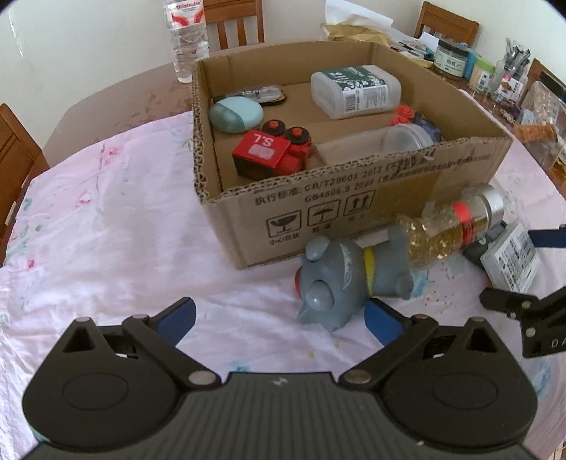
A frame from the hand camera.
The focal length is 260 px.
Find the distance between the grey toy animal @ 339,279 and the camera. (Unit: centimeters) 13.5 centimeters.
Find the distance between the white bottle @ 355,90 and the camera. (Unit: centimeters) 22.5 centimeters.
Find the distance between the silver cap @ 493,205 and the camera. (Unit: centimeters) 15.0 centimeters.
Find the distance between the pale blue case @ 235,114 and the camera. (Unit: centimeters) 23.3 centimeters.
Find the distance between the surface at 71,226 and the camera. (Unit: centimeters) 21.0 centimeters.
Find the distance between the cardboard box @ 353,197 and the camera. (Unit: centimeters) 14.9 centimeters.
